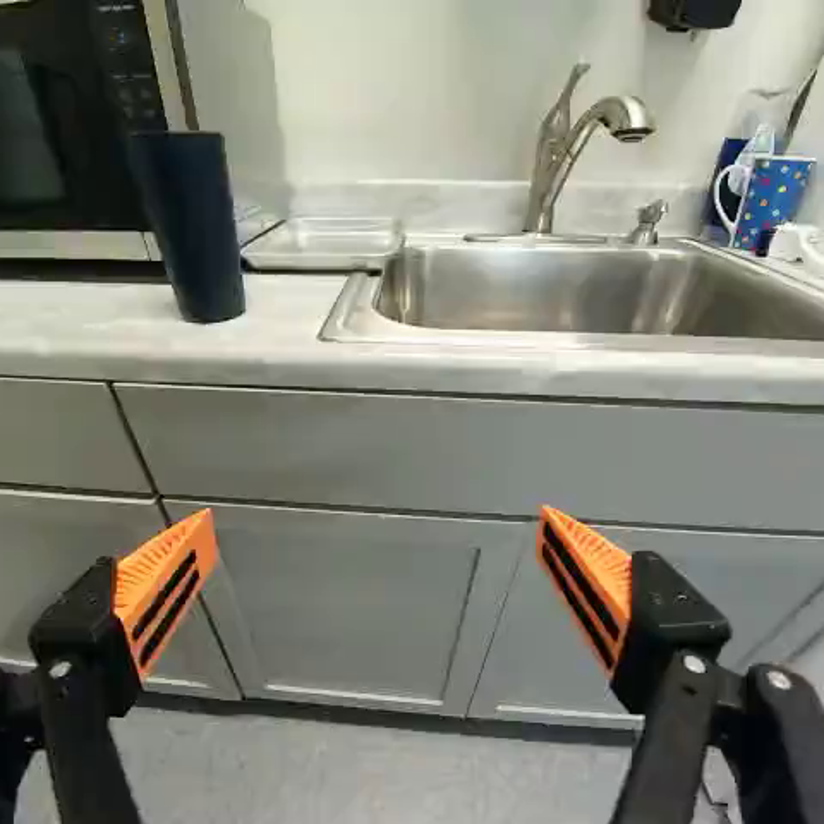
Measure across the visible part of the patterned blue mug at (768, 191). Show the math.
Physical size ~ 11.5 cm
Edges: (756, 156), (779, 223)
Apparent size = sqrt((779 - 756)**2 + (223 - 156)**2) = 71 px
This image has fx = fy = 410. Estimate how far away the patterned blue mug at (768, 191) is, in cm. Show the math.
Depth = focal length * physical size / apparent size = 410 * 11.5 / 71 = 66.4 cm
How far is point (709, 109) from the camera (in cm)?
72.3
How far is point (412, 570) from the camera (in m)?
0.555
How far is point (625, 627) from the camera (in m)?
0.117
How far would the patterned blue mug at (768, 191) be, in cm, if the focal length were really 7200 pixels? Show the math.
Depth = focal length * physical size / apparent size = 7200 * 11.5 / 71 = 1166.2 cm
